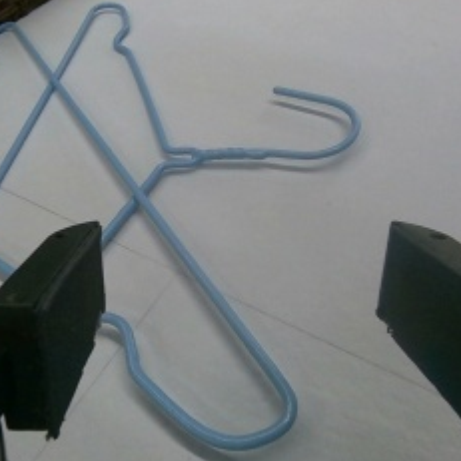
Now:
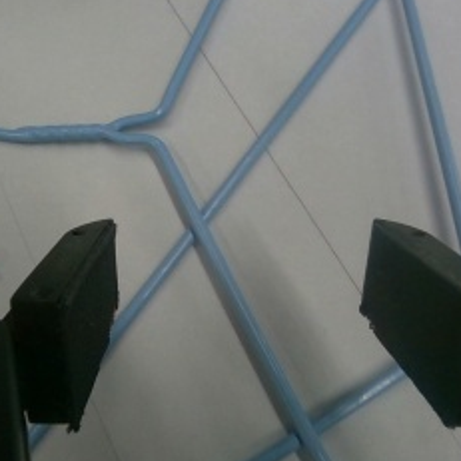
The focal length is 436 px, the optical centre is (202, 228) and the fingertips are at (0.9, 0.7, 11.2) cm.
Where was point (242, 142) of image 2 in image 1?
out of view
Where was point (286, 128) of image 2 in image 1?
[9, 172]
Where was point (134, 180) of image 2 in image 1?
out of view
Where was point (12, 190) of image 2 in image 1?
out of view
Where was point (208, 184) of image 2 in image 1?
out of view
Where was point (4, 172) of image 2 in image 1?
out of view
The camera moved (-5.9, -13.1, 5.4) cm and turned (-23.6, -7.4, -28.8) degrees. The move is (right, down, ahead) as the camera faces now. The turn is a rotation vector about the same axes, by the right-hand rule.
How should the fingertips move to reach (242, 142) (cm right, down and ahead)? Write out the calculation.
Match in image 1: out of view, so can't triangulate
Depth by eye ≈ 16.1 cm
Right of the camera = (x − centre x) × depth ÷ focal length = (242 − 202) × 16.1 ÷ 436 = 1.5 cm
Down from the camera = (y − centre y) × depth ÷ focal length = (142 − 228) × 16.1 ÷ 436 = -3.2 cm
From the fingertips = (right, down, depth) − fingertips = (1.5, -3.2, 16.1) − (0.9, 0.7, 11.2) = (0.6, -3.9, 4.9) cm
Would the fingertips close on that exact spot? no
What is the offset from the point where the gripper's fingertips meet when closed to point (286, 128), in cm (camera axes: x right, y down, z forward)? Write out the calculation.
Match in image 1: (9, 172)
Lens distortion: small
Without the rotation = (9, 172) rotated by (23.6, 7.4, 28.8) degrees = (147, -110)
Shift in y = -110 − 128 = -238 px
Pixels from centre = -110 − 228 = -338 px
Depth = (focal length × move down − pixels from centre × move ahead) ÷ shift = (436 × (-13.1) − (-338) × 5.4) ÷ (-238) = (-5711.6 − (-1825.2)) ÷ (-238) = -3886.4 ÷ (-238) = 16.3 cm
Right of the camera = (x − centre x) × depth ÷ focal length = (286 − 202) × 16.3 ÷ 436 = 3.1 cm
Down from the camera = (y − centre y) × depth ÷ focal length = (128 − 228) × 16.3 ÷ 436 = -3.7 cm
From the fingertips = (right, down, depth) − fingertips = (3.1, -3.7, 16.3) − (0.9, 0.7, 11.2) = (2.2, -4.4, 5.1) cm
Would the fingertips close on that exact spot? no
